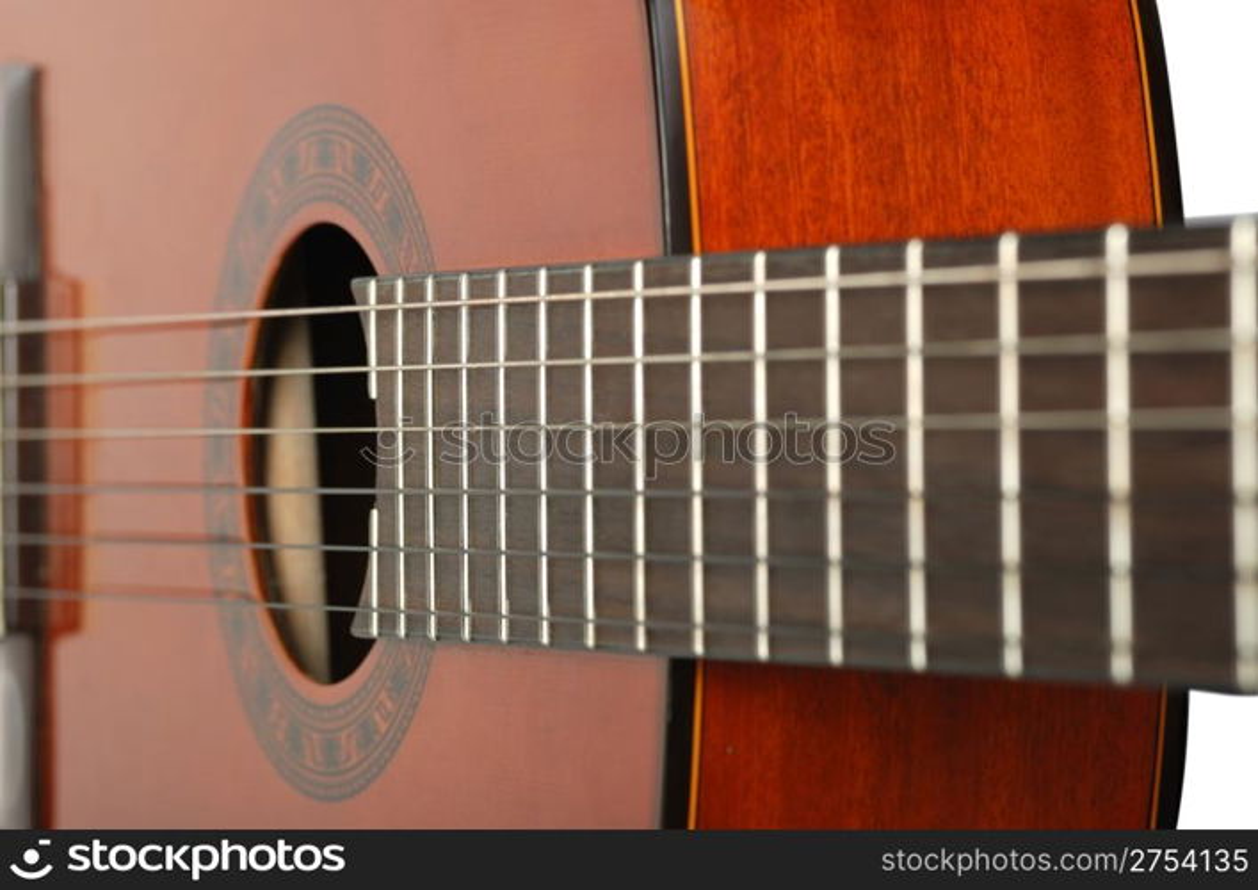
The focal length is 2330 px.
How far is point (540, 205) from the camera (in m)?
0.365
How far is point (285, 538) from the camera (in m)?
0.425
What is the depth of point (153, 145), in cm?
44.1
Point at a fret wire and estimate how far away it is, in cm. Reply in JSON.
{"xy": [1120, 451], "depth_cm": 30.4}
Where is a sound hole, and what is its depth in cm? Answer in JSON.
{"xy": [314, 460], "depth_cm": 43.2}
